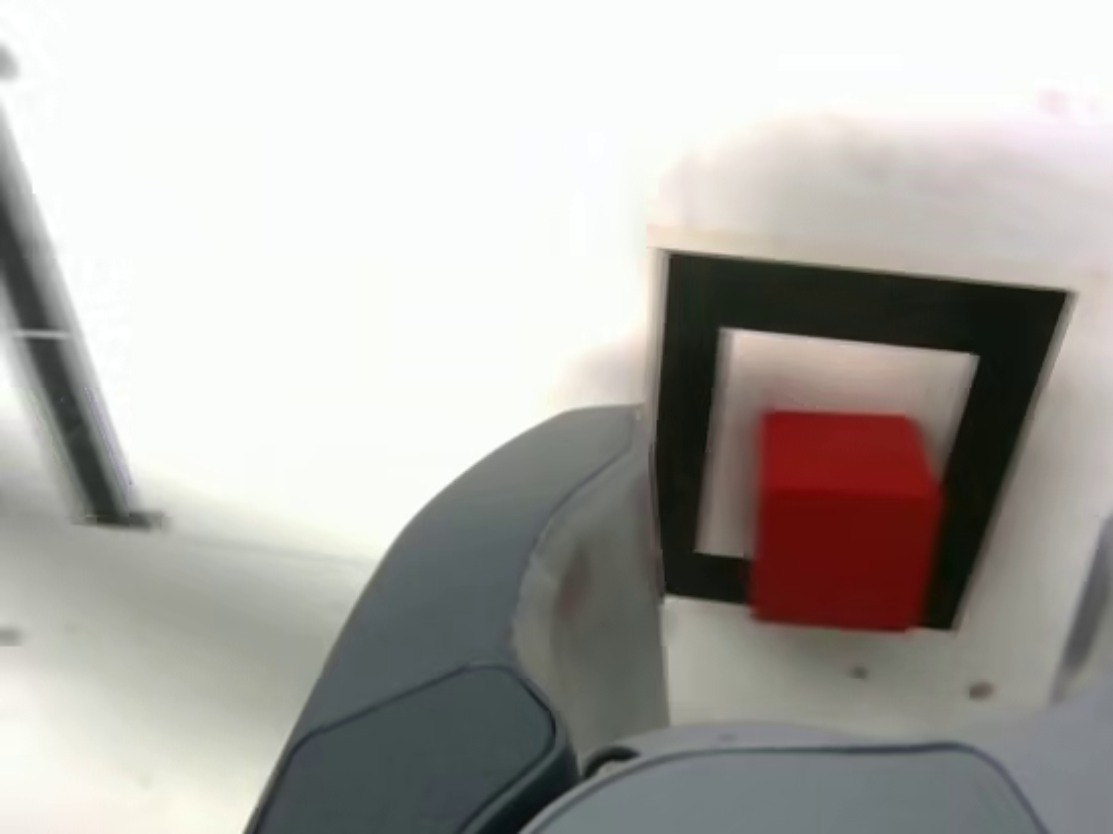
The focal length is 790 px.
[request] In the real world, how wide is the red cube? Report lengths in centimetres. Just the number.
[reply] 4.0
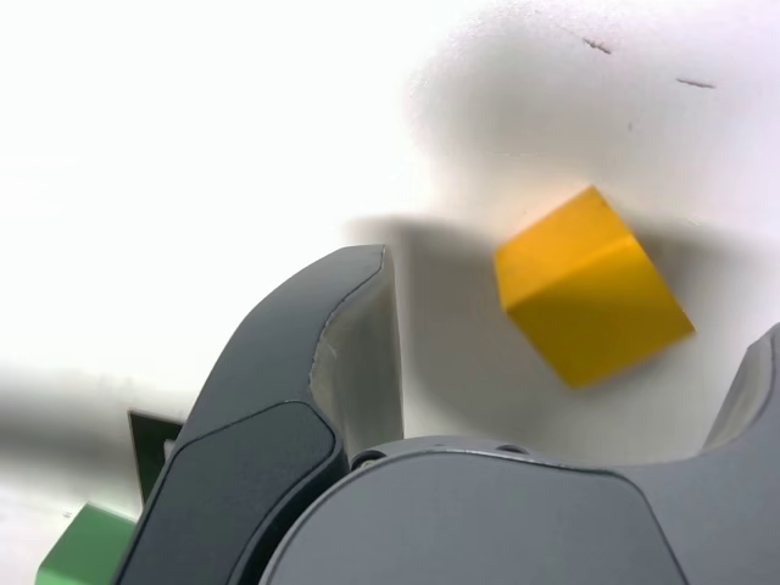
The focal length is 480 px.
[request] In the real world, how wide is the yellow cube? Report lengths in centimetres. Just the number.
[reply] 4.0
